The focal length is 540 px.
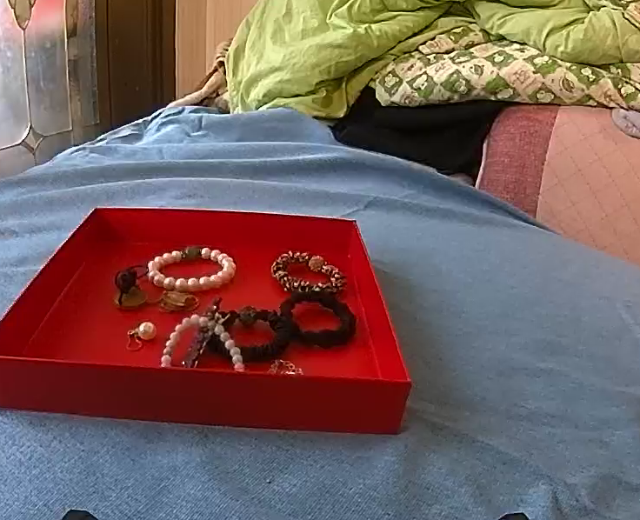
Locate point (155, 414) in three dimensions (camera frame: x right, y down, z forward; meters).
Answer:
(-0.086, 0.079, 0.260)

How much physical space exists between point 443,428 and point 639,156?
54.8cm

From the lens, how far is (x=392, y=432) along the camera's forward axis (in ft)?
0.902

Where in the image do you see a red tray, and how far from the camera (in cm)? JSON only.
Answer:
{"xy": [45, 327], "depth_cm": 32.8}

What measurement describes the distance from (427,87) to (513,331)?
0.496m

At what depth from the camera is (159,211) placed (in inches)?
18.01

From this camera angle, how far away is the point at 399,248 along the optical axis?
1.711 ft

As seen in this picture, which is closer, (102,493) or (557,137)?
(102,493)

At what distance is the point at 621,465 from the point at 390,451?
5.69 inches

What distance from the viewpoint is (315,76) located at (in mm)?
815

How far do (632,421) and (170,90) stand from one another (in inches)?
51.18

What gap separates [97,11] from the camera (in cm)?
107.7

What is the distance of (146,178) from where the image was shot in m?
0.627

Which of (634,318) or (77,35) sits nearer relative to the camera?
(634,318)

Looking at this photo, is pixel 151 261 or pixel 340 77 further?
pixel 340 77

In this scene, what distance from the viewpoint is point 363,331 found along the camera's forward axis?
0.367m

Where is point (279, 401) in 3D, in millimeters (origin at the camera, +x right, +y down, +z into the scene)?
(-20, 71, 262)

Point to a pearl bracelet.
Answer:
(190, 270)

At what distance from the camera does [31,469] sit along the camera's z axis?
8.74 inches
